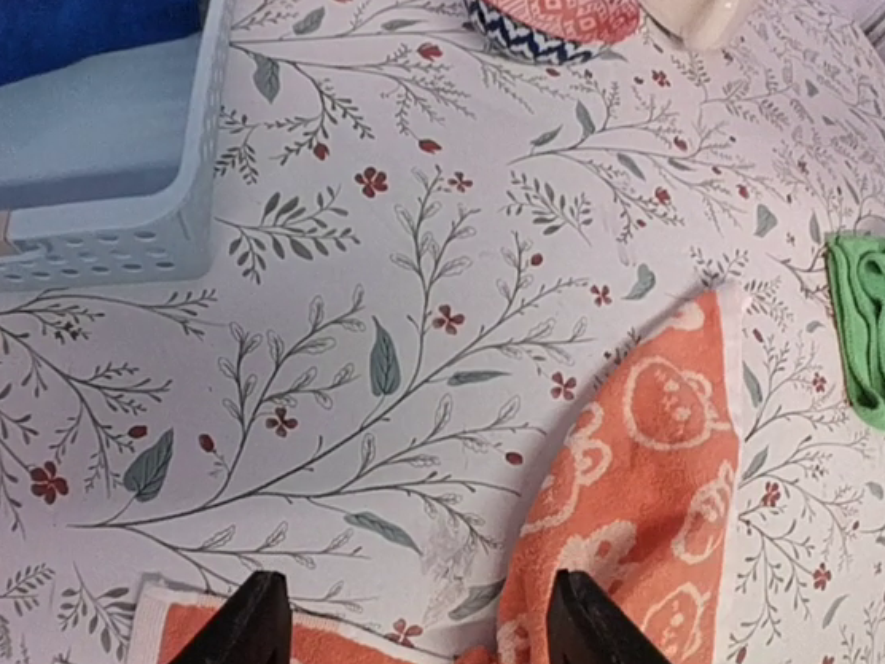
The TCP must translate sideways to align with the blue basket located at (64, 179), by 181 millimeters to the left.
The green towel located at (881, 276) lies roughly 406 millimeters from the fingertips.
Moving straight along its axis, the tool tip reaches the level of the blue basket after 176 millimeters.
